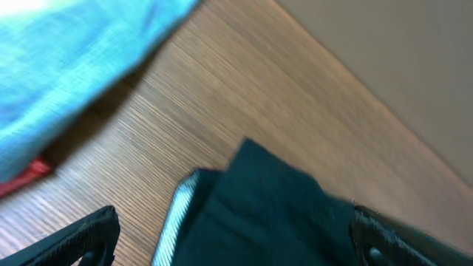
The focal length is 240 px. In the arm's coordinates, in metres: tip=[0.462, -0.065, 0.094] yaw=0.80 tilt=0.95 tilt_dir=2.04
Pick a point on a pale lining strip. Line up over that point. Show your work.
Pale lining strip: pixel (174, 221)
Going straight down, the gripper lands at: (179, 228)
Offset right in the image ≈ -0.004 m
Offset up in the image ≈ 0.006 m
Image right, in the arm's axes = (cos(yaw), sin(yaw)) = (cos(0.80), sin(0.80)) = (0.697, 0.717)
Image up, in the arm's axes = (-sin(yaw), cos(yaw)) = (-0.717, 0.697)
Move = offset right * image right + offset up * image up = -0.004 * (0.697, 0.717) + 0.006 * (-0.717, 0.697) = (-0.007, 0.001) m
New position = tip + move = (0.462, -0.065) + (-0.007, 0.001) = (0.455, -0.064) m
Length of the move = sqrt((-0.007)^2 + 0.001^2) = 0.007 m
Lined up already (within 0.02 m)? 0.007 < 0.02, so yes
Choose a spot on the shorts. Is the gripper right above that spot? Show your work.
Shorts: pixel (273, 214)
Going straight down, the gripper lands at: (179, 228)
Offset right in the image ≈ 0.086 m
Offset up in the image ≈ 0.015 m
Image right, in the arm's axes = (cos(yaw), sin(yaw)) = (cos(0.80), sin(0.80)) = (0.697, 0.717)
Image up, in the arm's axes = (-sin(yaw), cos(yaw)) = (-0.717, 0.697)
Move = offset right * image right + offset up * image up = 0.086 * (0.697, 0.717) + 0.015 * (-0.717, 0.697) = (0.049, 0.072) m
New position = tip + move = (0.462, -0.065) + (0.049, 0.072) = (0.511, 0.007) m
Length of the move = sqrt(0.049^2 + 0.072^2) = 0.087 m
Lined up (within 0.02 m)? 0.087 >= 0.02, so no
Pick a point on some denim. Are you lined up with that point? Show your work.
Denim: pixel (66, 60)
Going straight down, the gripper lands at: (179, 228)
Offset right in the image ≈ -0.099 m
Offset up in the image ≈ 0.110 m
Image right, in the arm's axes = (cos(yaw), sin(yaw)) = (cos(0.80), sin(0.80)) = (0.697, 0.717)
Image up, in the arm's axes = (-sin(yaw), cos(yaw)) = (-0.717, 0.697)
Move = offset right * image right + offset up * image up = -0.099 * (0.697, 0.717) + 0.110 * (-0.717, 0.697) = (-0.148, 0.006) m
New position = tip + move = (0.462, -0.065) + (-0.148, 0.006) = (0.314, -0.059) m
Length of the move = sqrt((-0.148)^2 + 0.006^2) = 0.148 m
Lined up (within 0.02 m)? 0.148 >= 0.02, so no
